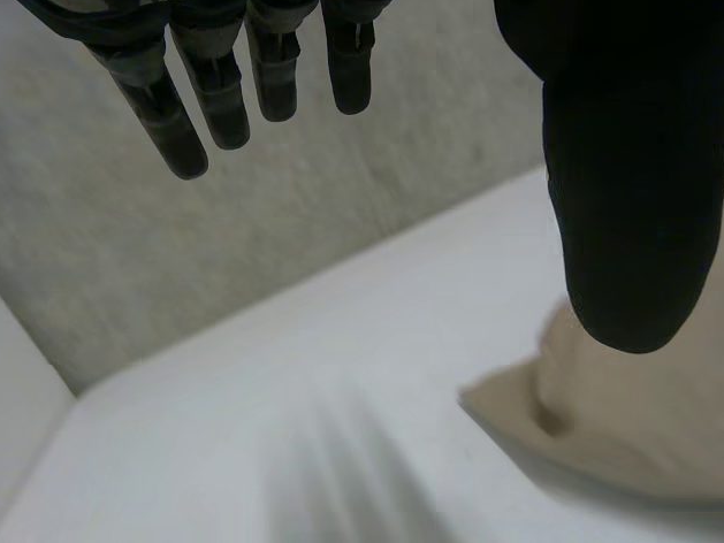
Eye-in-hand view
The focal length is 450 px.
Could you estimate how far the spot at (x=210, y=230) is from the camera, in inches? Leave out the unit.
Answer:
27.8
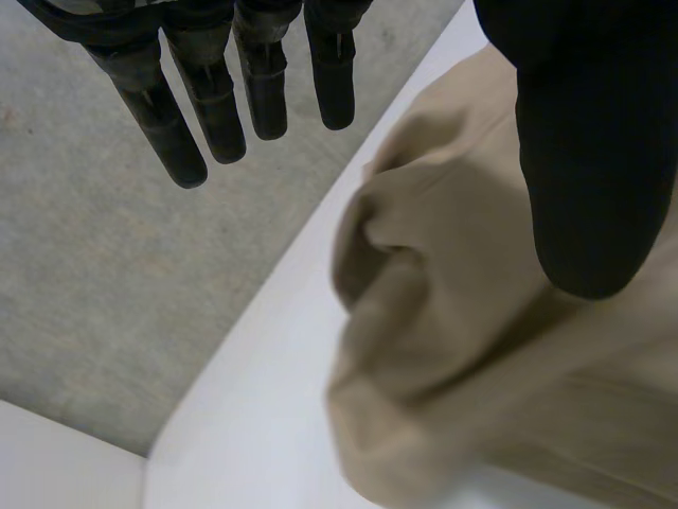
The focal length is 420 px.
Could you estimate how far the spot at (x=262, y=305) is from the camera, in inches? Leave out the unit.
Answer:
23.9
